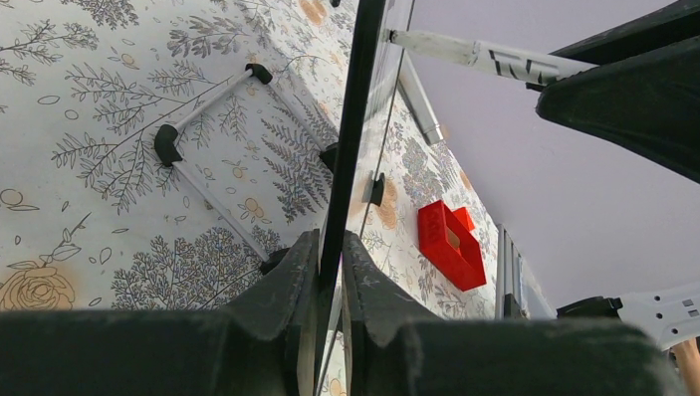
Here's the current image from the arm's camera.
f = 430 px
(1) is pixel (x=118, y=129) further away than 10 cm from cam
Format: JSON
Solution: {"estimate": true}
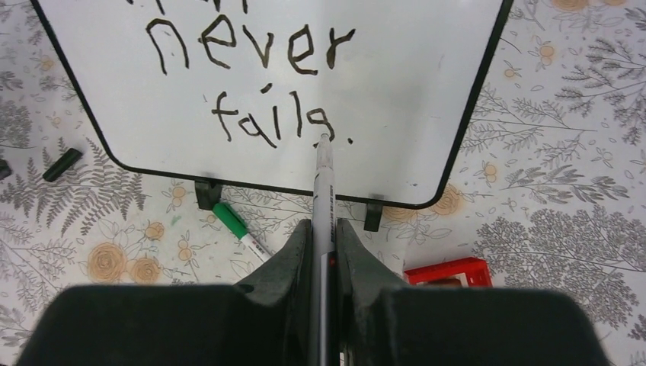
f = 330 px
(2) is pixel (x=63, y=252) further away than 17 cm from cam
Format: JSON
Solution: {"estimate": true}
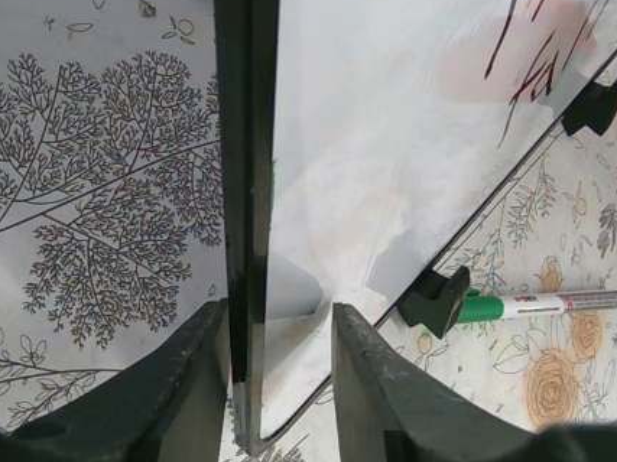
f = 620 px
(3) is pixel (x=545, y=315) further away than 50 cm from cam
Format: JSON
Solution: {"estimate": false}
